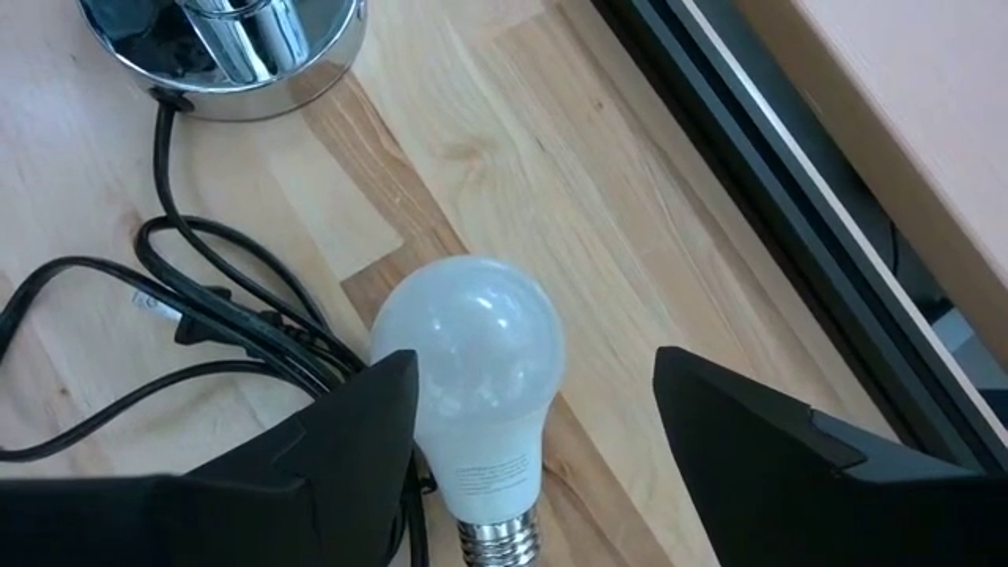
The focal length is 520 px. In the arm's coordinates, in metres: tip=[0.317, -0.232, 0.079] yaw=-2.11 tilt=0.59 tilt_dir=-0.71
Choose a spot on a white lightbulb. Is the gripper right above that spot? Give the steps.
White lightbulb: pixel (468, 375)
Where the gripper would land: (528, 373)
Offset right in the picture ≈ -0.016 m
Offset up in the picture ≈ 0.000 m
Picture right, in the arm's axes = (cos(yaw), sin(yaw)) = (cos(-2.11), sin(-2.11)) = (-0.513, -0.858)
Picture up, in the arm's axes = (-sin(yaw), cos(yaw)) = (0.858, -0.513)
Move = offset right · picture right + offset up · picture up = -0.016 · (-0.513, -0.858) + 0.000 · (0.858, -0.513) = (0.008, 0.014) m
Goal = tip + move = (0.317, -0.232) + (0.008, 0.014) = (0.325, -0.218) m
Distance to move = √(0.008² + 0.014²) = 0.016 m
Lined up (within 0.02 m)? 0.016 < 0.02, so yes
